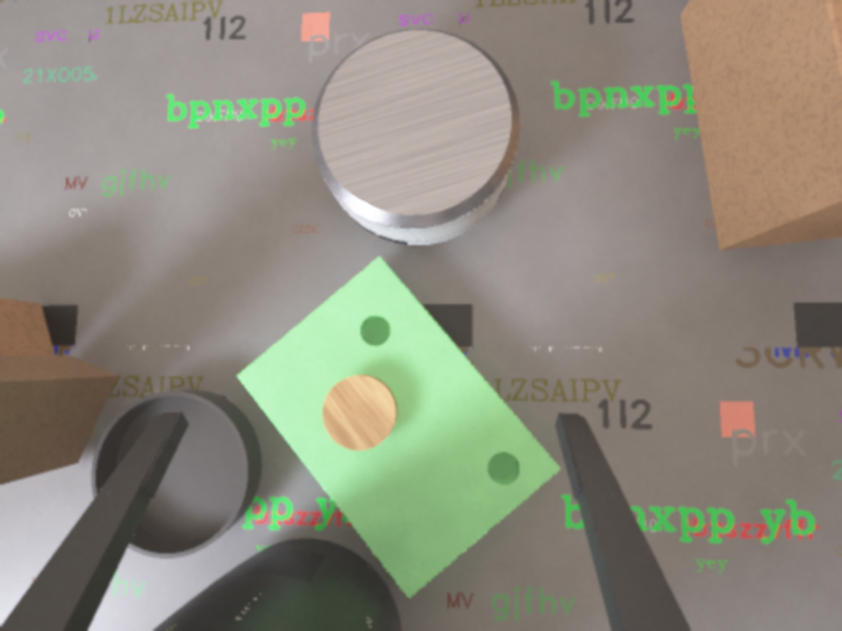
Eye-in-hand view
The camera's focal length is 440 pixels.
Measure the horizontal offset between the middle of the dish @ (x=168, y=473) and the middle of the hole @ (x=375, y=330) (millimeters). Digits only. 107
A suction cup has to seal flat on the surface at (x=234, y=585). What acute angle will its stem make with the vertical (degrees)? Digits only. 86
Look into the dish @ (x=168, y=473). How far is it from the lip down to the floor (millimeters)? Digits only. 12
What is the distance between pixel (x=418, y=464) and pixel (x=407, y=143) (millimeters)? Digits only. 130
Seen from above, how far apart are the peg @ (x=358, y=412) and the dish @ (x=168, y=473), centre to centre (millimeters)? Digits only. 87
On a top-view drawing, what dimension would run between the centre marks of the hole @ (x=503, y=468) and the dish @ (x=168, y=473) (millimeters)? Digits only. 142
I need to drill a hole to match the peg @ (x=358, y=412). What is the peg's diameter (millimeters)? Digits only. 30
